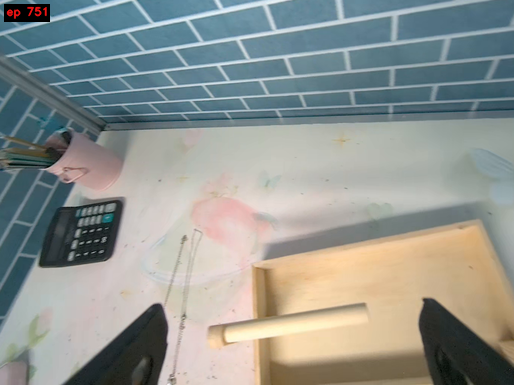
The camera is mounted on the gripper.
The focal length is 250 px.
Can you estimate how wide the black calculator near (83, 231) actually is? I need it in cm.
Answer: 15.6 centimeters
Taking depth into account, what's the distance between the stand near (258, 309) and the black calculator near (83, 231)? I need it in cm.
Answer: 42.6 centimeters
